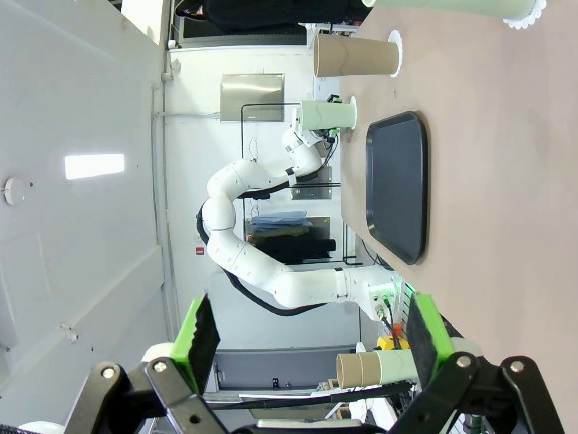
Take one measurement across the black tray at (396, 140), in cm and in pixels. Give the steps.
Real span ≈ 26.3 cm
Edges: (397, 115), (397, 255)
Span in pixels = 255 − 115 = 140 px
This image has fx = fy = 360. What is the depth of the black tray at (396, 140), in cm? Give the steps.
Distance = focal length × real span ÷ span in pixels = 360 × 26.3 ÷ 140 = 67.6 cm
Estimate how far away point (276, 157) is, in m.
4.407
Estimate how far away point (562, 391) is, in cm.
23.5
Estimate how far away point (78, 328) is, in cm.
208.2
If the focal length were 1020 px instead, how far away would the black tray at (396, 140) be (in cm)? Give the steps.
Distance = focal length × real span ÷ span in pixels = 1020 × 26.3 ÷ 140 = 191.6 cm
